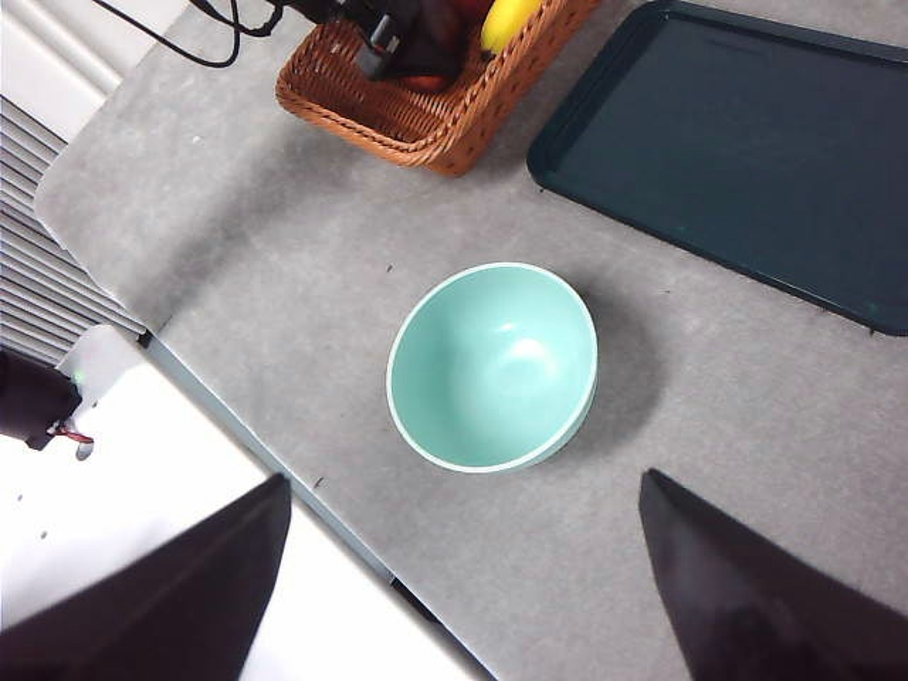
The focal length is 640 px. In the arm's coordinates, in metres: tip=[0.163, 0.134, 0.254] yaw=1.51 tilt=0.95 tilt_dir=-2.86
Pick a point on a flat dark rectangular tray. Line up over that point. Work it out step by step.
Flat dark rectangular tray: pixel (738, 142)
Going straight down, the gripper lands at: (664, 615)
Gap right in the picture ≈ 0.081 m
Gap up in the picture ≈ 0.261 m
Picture right, in the arm's axes = (cos(yaw), sin(yaw)) = (cos(1.51), sin(1.51)) = (0.061, 0.998)
Picture up, in the arm's axes = (-sin(yaw), cos(yaw)) = (-0.998, 0.061)
Move = gap right × picture right + gap up × picture up = 0.081 × (0.061, 0.998) + 0.261 × (-0.998, 0.061) = (-0.256, 0.097) m
New position = tip + move = (0.163, 0.134) + (-0.256, 0.097) = (-0.093, 0.231) m
Length of the move = √((-0.256)² + 0.097²) = 0.274 m
Already lined up (within 0.02 m)? 0.274 ≥ 0.02, so no
